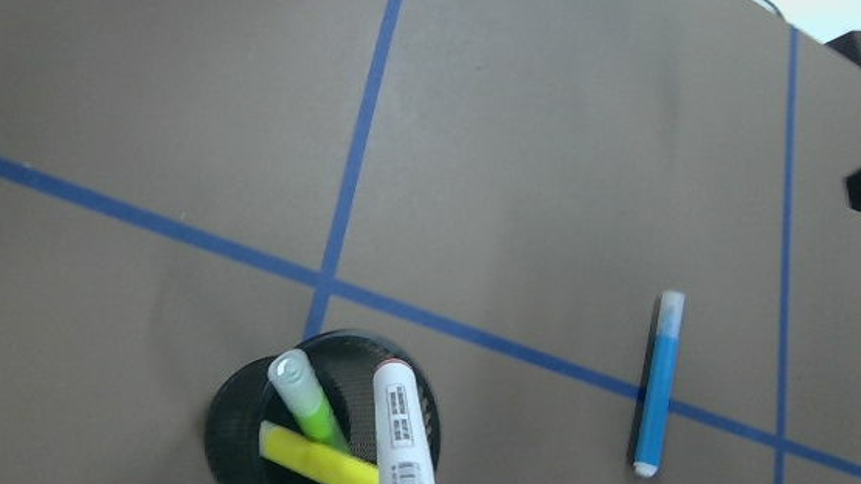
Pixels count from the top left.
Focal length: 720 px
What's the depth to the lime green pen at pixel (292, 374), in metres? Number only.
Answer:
0.311
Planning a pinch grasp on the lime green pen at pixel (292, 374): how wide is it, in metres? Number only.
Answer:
0.018
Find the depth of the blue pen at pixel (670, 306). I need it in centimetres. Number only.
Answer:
56.8
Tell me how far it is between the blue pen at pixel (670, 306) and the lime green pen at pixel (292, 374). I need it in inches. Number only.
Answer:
14.7
